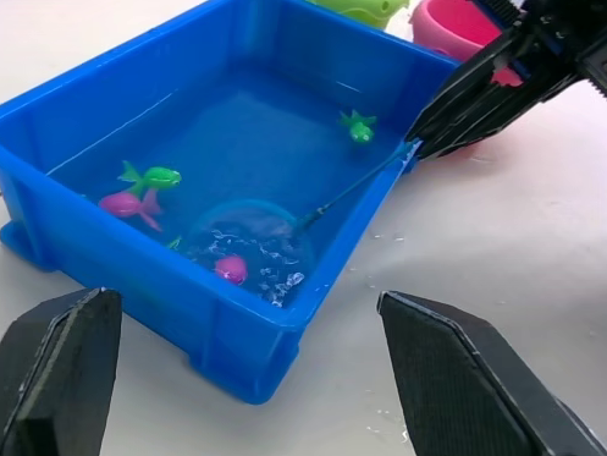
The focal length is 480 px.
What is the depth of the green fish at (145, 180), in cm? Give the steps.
Real size ≈ 3.2 cm
Edges: (119, 177), (174, 185)
Size in pixels = √((174 - 119)² + (185 - 177)²) = 56 px
Depth = focal length · real size / size in pixels = 480 · 3.2 / 56 = 27.4 cm
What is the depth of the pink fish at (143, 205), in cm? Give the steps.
Real size ≈ 3.1 cm
Edges: (110, 194), (162, 212)
Size in pixels = √((162 - 110)² + (212 - 194)²) = 55 px
Depth = focal length · real size / size in pixels = 480 · 3.1 / 55 = 27.1 cm
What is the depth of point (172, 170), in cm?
29.8
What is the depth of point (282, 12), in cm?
36.0
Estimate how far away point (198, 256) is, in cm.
26.0
